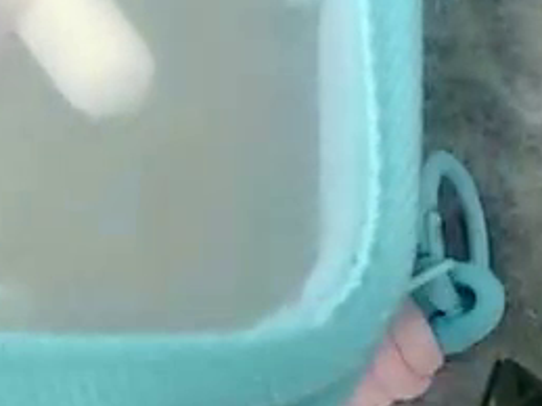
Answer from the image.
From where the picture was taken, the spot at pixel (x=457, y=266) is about 0.135 m away.
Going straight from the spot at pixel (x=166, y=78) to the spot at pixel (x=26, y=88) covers 0.021 m.
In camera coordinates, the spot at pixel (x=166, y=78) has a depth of 0.145 m.
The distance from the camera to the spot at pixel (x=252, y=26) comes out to 0.142 m.
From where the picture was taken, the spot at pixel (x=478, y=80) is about 0.139 m away.
